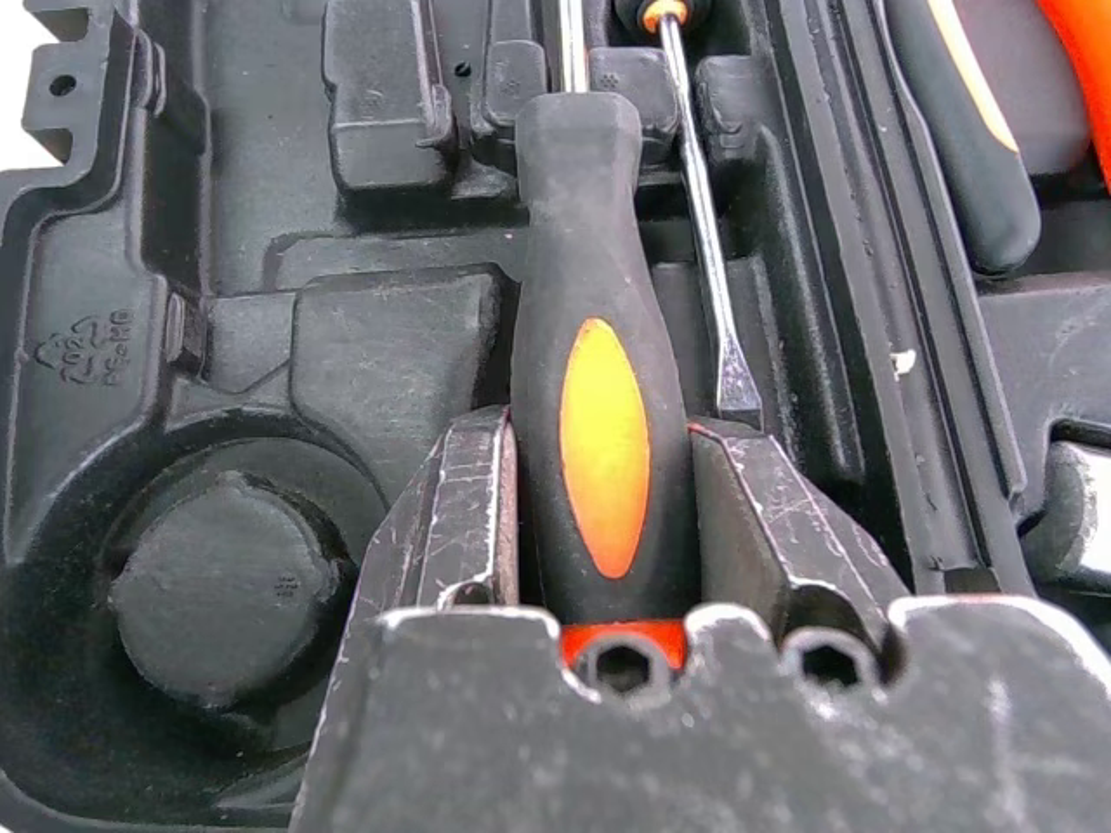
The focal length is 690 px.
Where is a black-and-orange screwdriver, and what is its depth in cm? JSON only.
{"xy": [601, 436], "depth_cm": 8.4}
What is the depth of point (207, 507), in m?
0.105
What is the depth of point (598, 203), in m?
0.096
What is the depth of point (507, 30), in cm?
13.3
